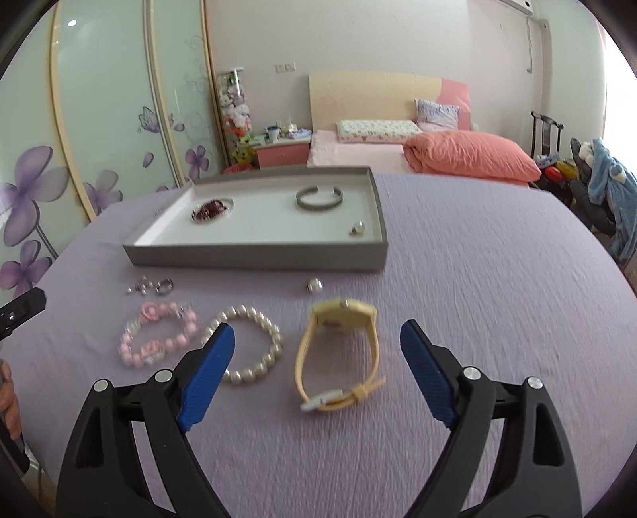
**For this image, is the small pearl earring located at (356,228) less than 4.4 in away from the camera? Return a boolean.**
false

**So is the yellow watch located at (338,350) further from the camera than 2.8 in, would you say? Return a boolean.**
true

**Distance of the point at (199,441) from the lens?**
4.6 in

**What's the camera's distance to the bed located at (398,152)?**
57.1 in

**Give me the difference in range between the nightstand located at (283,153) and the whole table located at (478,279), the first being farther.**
64.0 in

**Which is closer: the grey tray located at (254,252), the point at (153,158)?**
the grey tray located at (254,252)

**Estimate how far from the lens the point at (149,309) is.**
7.8 in

